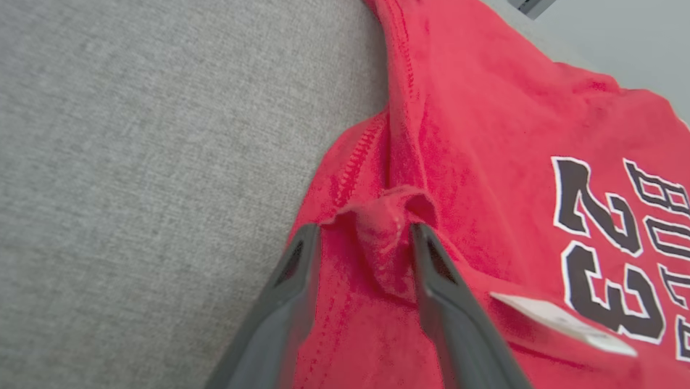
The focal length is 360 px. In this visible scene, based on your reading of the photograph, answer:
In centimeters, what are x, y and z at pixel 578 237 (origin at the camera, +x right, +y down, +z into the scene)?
(12.3, 2.3, 17.5)

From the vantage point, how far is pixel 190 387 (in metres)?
0.10

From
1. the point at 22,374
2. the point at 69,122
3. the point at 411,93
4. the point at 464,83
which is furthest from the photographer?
the point at 464,83

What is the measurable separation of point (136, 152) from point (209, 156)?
0.82 inches

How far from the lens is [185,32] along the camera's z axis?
0.448ft

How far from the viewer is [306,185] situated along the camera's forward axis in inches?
5.12

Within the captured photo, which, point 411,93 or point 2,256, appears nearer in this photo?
point 2,256

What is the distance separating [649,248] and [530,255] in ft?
0.38

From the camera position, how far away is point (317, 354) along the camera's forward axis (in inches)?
4.32

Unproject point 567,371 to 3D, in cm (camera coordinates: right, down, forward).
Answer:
(9.4, 7.5, 13.7)

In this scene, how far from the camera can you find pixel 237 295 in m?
0.11

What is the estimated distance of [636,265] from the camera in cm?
18.8

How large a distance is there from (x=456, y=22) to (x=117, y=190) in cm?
19.6

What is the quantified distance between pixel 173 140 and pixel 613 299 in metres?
0.21

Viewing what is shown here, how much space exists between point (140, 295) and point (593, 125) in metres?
0.25

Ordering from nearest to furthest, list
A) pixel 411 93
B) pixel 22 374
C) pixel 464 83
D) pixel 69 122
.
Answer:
pixel 22 374 < pixel 69 122 < pixel 411 93 < pixel 464 83

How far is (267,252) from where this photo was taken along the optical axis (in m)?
0.12

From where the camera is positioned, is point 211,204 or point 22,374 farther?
point 211,204

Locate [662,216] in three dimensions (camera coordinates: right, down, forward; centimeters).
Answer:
(21.5, 1.5, 21.8)

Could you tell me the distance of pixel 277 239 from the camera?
11.8 centimetres

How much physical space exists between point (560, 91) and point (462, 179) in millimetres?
123

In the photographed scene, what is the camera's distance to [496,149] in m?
0.17
